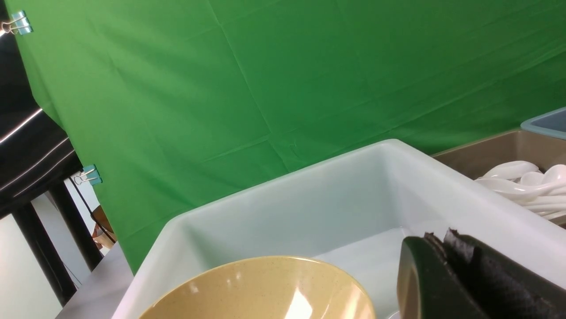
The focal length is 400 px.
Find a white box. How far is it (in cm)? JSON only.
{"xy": [388, 150], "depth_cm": 64.1}
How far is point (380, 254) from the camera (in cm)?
62.1
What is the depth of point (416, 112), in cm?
70.2
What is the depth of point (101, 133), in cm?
66.9
